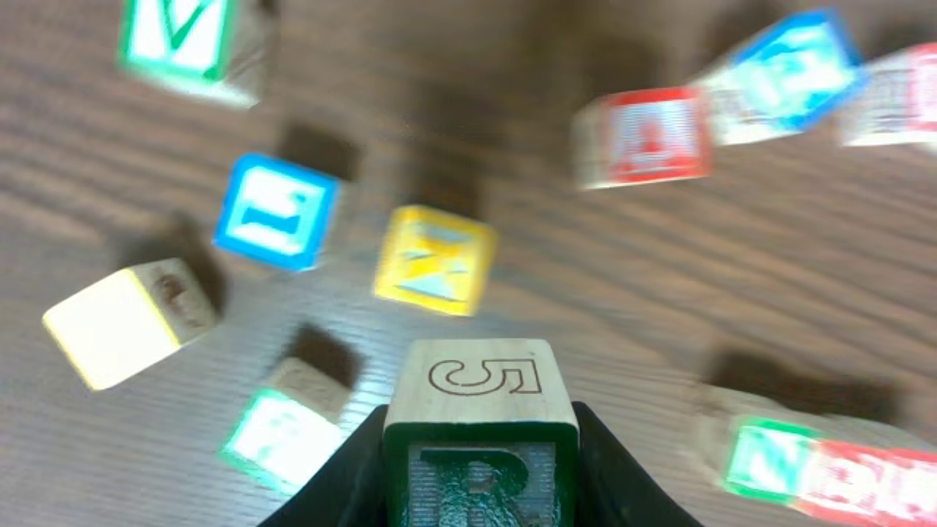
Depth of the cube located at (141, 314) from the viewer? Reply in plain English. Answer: 14.8 centimetres from the camera.
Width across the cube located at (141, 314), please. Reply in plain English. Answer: Maybe 3.0 centimetres.
